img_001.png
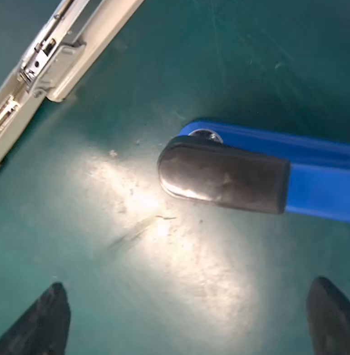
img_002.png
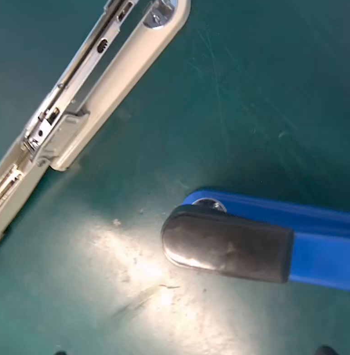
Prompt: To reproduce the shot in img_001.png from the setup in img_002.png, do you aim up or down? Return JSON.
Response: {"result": "down"}

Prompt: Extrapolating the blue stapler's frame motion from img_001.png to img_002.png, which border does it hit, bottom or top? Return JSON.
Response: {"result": "bottom"}

